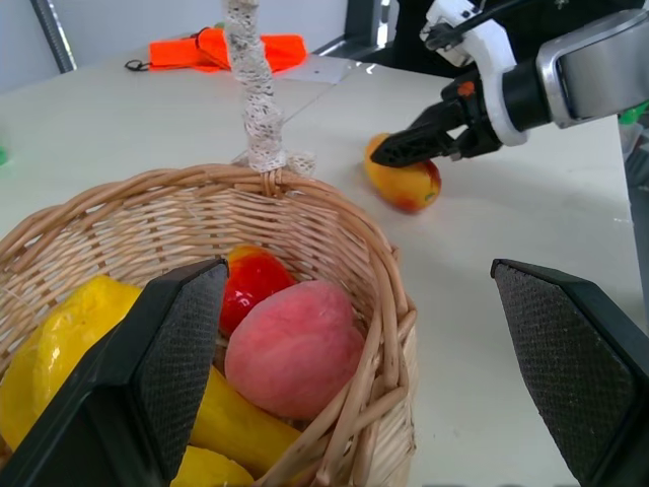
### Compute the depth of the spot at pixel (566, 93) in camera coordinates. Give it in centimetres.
~25.2 centimeters.

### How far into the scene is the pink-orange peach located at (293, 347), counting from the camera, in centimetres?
~17.5 centimeters.

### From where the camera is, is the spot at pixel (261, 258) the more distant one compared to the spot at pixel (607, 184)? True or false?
False.

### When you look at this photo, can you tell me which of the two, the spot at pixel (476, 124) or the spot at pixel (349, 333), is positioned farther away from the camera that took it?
The spot at pixel (476, 124).

